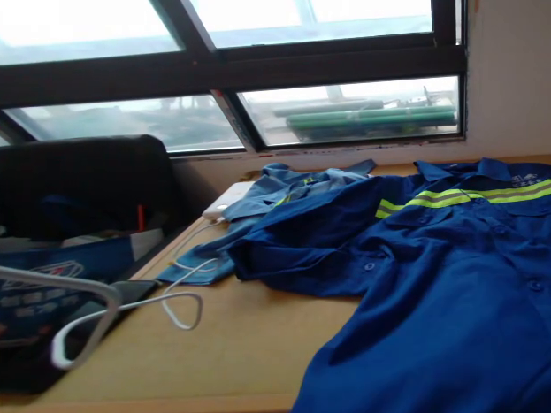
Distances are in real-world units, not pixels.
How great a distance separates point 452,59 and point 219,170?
28.77 inches

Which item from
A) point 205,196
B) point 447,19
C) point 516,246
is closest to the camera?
point 516,246

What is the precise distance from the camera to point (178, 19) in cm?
62.3

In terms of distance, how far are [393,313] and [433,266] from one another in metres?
0.099

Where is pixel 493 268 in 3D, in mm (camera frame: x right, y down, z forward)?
(271, 123, 314)

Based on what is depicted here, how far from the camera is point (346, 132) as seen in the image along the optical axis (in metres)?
0.782

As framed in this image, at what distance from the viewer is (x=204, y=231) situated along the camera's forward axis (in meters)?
0.684

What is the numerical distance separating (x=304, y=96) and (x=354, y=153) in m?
0.768

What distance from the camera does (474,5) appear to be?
1.151ft

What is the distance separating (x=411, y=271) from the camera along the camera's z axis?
0.376 metres

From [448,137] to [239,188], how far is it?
0.559 meters

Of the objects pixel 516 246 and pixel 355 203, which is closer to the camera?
pixel 516 246

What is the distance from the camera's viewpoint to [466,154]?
0.588 meters

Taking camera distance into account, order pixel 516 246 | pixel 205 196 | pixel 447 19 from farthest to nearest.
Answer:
pixel 205 196 > pixel 447 19 > pixel 516 246

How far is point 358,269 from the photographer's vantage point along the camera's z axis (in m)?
0.442

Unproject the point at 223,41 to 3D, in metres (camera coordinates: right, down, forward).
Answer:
(-0.123, -0.482, 0.674)

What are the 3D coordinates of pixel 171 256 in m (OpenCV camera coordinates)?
(-0.161, 0.109, 0.656)

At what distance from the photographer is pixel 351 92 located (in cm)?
120.3

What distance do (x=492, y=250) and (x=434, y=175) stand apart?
0.275 meters

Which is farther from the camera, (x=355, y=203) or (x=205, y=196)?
(x=205, y=196)

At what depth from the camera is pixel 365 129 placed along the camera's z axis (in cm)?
73.4

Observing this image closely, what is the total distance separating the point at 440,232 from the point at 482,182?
0.198 metres

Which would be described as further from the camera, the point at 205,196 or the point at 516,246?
the point at 205,196
